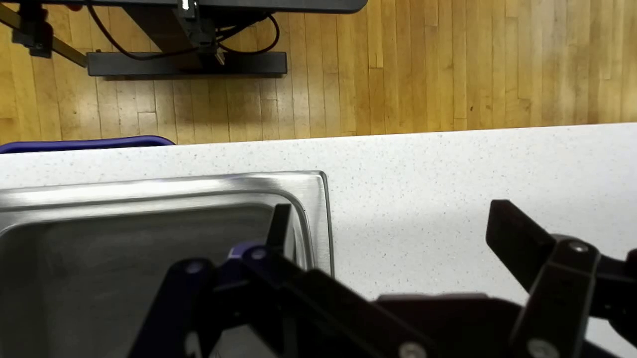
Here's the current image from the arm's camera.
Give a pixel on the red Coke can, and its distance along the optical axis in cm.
This photo doesn't show any red Coke can.
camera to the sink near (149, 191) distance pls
I'd estimate 42.8 cm.
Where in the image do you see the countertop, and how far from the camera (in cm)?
(428, 199), 53.2 cm
